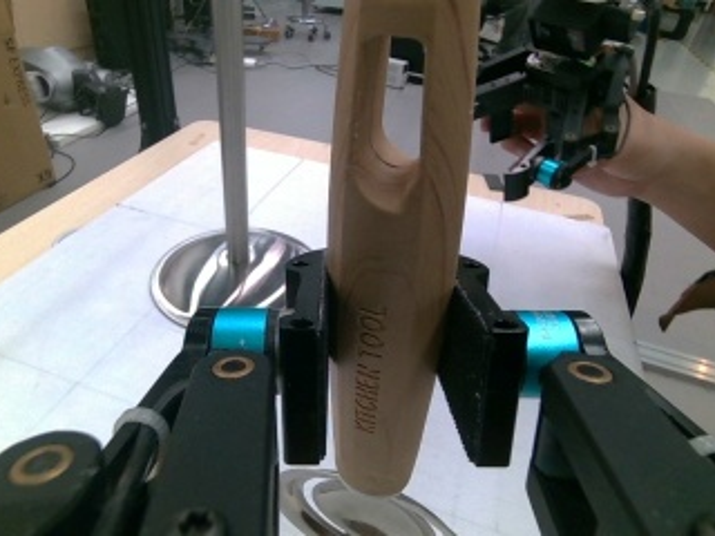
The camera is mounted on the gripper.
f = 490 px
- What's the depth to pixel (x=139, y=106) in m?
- 1.34 metres
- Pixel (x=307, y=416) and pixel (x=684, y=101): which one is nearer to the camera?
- pixel (x=307, y=416)
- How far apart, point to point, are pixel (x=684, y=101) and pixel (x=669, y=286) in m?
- 2.44 metres
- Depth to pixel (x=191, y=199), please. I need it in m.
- 0.52 metres
